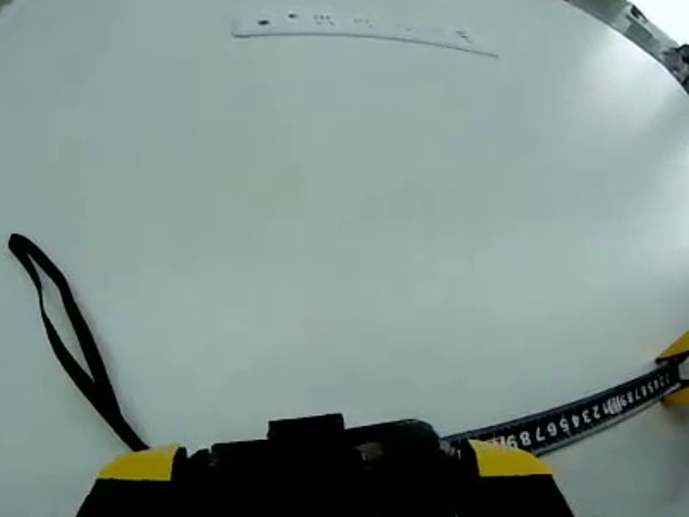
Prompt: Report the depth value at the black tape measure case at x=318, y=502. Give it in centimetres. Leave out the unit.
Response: 6.9

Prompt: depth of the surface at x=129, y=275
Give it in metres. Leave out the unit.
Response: 0.170

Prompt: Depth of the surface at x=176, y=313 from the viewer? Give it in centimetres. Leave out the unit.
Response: 16.6

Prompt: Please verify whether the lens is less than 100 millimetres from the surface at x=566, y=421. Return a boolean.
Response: False

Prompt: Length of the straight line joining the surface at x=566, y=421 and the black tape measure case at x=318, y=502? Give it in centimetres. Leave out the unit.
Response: 15.6

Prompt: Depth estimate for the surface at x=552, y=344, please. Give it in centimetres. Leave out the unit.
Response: 19.0

